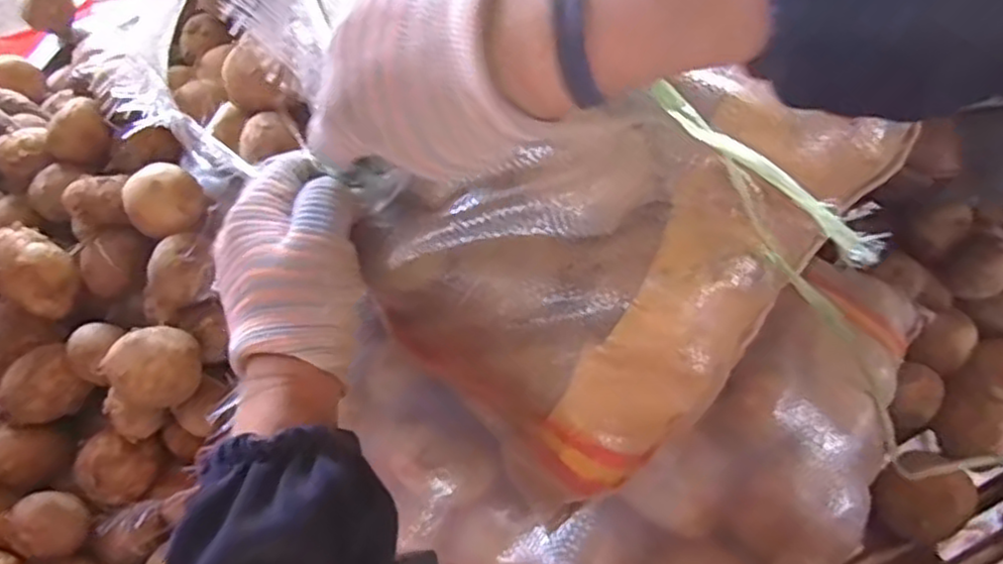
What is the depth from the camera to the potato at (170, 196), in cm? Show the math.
Opposite edges: (121, 201), (208, 201)
Physical size across the view ~ 6.7 cm
Apparent size = 208 - 121 = 87 px
Focal length ~ 710 px
Distance = focal length * physical size / apparent size = 710 * 6.7 / 87 = 54.7 cm
